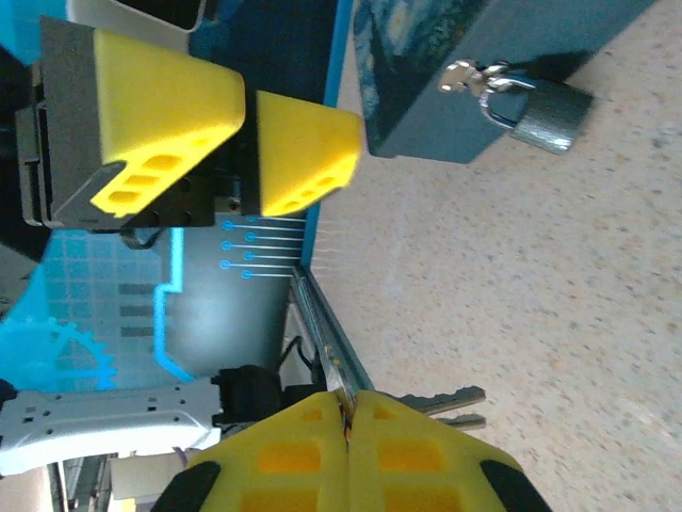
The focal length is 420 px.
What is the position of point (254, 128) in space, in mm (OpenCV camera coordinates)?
(-40, -60, 191)

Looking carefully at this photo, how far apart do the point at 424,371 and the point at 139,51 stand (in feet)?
0.992

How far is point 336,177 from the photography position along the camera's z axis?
0.581 ft

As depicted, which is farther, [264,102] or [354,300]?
[354,300]

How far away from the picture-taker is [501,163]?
265mm

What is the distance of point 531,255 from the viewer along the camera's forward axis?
240mm

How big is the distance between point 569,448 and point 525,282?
0.295 ft

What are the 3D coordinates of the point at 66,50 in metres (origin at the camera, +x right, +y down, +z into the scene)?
(-0.076, -0.058, 0.114)

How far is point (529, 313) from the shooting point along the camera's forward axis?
24.0 centimetres

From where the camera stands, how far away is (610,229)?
0.639 feet

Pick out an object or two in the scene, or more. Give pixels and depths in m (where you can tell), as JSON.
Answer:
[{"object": "padlock", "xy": [544, 116], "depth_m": 0.206}, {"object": "key", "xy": [448, 403]}, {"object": "tin", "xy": [469, 75], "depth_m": 0.205}]

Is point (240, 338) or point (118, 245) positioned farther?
point (240, 338)

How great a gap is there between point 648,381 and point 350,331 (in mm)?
349

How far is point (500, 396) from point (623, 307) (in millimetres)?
101

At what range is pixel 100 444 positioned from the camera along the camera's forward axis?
40.2 centimetres

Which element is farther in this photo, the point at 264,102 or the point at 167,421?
the point at 167,421

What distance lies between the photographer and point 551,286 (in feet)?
0.739

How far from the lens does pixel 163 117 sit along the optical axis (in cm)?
10.9
